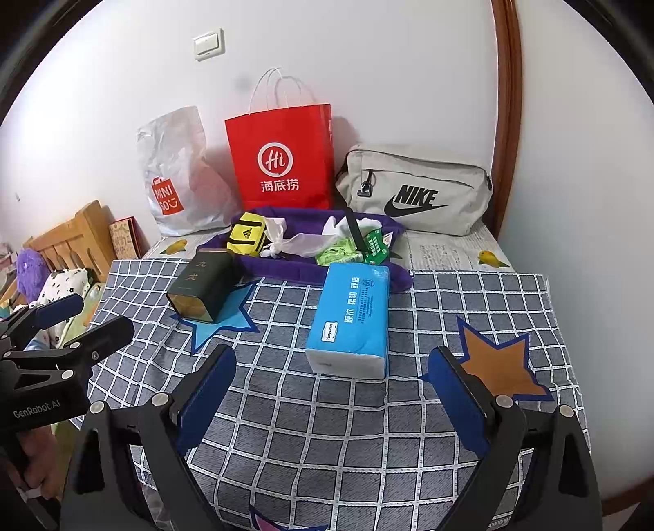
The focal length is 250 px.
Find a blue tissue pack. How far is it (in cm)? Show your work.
Pixel: (348, 336)
Edges: (313, 320), (387, 321)
Span in the image = sqrt((387 - 313)**2 + (321 - 320)**2) = 74 px
True span ~ 8.6 cm
Distance = focal length * true span / span in the image = 250 * 8.6 / 74 = 29.1 cm
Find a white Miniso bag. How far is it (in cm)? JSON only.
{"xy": [189, 198], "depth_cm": 50.2}
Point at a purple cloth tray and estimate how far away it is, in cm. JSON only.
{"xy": [291, 268], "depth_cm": 41.3}
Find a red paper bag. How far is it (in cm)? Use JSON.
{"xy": [282, 152], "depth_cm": 50.3}
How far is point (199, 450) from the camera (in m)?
0.210
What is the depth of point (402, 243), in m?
0.504
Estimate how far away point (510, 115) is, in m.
0.449
